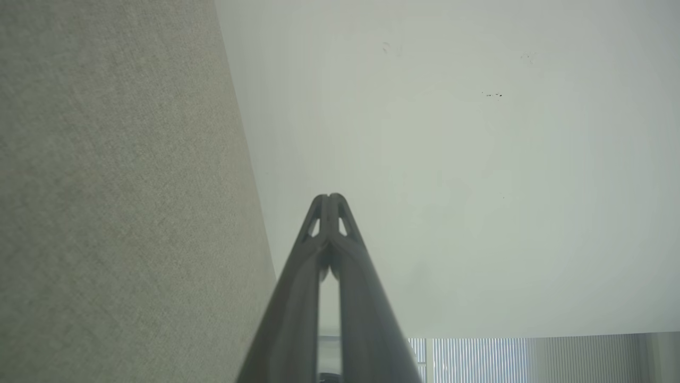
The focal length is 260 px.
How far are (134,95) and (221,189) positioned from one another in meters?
0.133

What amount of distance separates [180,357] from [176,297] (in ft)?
0.183

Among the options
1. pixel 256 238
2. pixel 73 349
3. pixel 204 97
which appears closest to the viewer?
pixel 73 349

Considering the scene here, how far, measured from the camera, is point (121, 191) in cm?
15.5

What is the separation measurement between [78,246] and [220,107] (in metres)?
0.190

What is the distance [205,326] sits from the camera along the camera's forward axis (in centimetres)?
24.8

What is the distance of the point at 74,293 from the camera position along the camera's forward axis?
12.7cm

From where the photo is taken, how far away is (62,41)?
4.61 inches

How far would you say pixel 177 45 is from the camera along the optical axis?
0.673 ft

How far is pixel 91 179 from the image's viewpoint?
13.6cm

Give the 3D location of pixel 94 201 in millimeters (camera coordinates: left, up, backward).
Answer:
(135, -10, -138)

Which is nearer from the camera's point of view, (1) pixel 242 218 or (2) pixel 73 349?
(2) pixel 73 349

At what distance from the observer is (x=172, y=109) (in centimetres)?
19.9

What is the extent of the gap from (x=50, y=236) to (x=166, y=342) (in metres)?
0.126

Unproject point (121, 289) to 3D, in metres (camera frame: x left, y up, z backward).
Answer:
(0.136, -0.067, -0.156)

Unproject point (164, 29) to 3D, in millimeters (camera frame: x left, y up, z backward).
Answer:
(131, 116, -189)

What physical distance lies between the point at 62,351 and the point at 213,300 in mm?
146

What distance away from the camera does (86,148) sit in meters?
0.132

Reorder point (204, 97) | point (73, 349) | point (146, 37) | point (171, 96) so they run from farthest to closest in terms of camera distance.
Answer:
point (204, 97), point (171, 96), point (146, 37), point (73, 349)

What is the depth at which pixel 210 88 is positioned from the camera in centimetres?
25.5

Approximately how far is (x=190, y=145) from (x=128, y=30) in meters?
0.093

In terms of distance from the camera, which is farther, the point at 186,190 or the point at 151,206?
the point at 186,190

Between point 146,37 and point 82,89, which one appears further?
point 146,37
